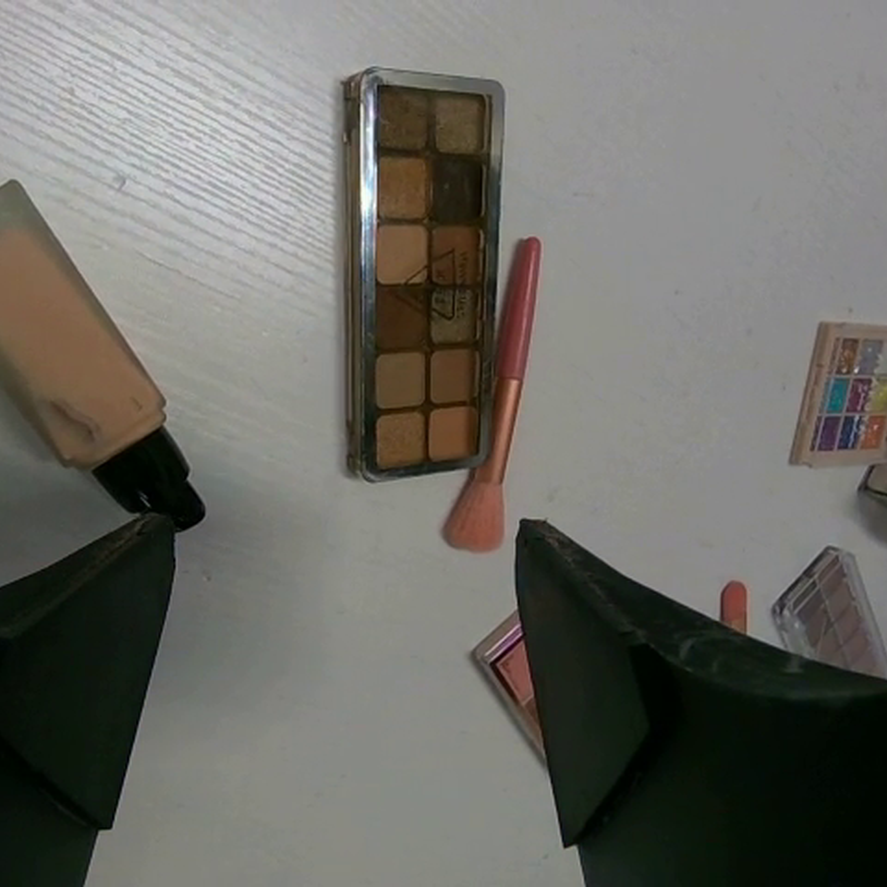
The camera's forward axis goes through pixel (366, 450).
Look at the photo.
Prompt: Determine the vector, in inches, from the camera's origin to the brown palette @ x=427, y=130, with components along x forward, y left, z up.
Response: [9.1, -0.8, 4.0]

